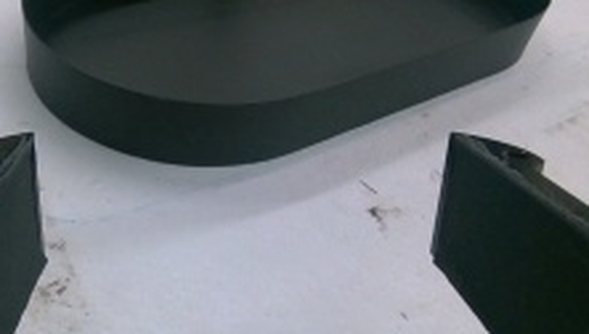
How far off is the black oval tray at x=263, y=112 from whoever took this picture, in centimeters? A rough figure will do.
Looks like 22 cm.
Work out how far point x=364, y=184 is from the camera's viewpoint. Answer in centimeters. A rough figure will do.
Its depth is about 24 cm.
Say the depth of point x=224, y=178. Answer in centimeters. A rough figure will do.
Roughly 22 cm from the viewpoint.
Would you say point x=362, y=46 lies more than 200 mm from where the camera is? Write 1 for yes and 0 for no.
1
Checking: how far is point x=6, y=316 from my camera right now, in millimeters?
Maybe 82 mm.
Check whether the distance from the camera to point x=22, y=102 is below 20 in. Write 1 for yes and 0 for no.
1
